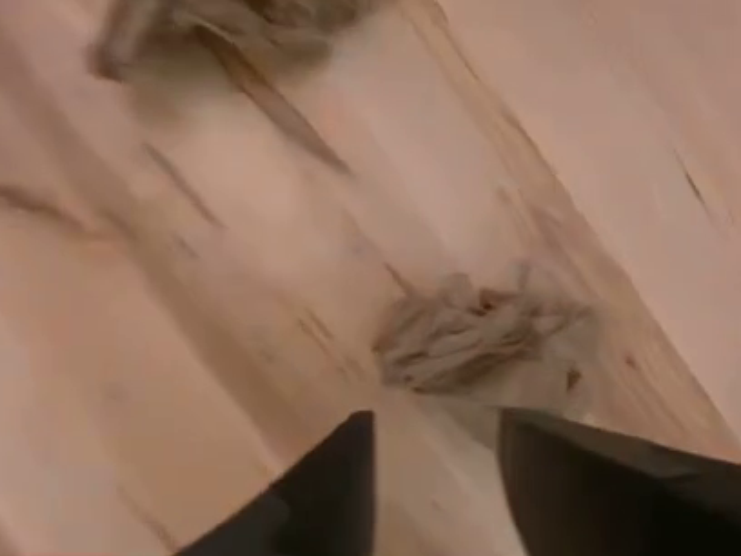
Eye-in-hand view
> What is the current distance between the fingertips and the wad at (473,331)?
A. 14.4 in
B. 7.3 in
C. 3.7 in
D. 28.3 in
C
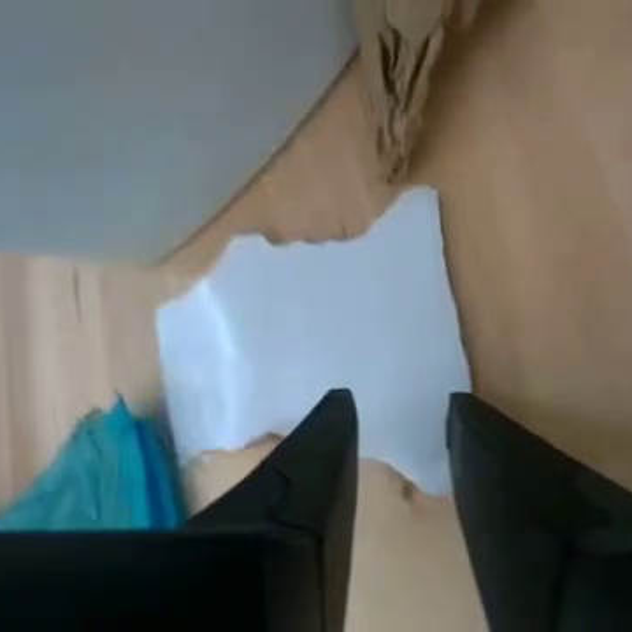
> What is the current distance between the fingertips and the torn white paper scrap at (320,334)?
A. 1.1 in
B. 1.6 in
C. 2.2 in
B
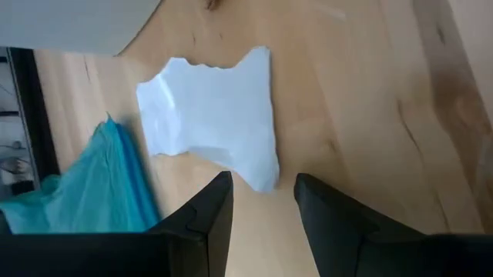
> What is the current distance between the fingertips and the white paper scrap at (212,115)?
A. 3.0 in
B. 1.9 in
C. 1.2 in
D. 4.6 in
B
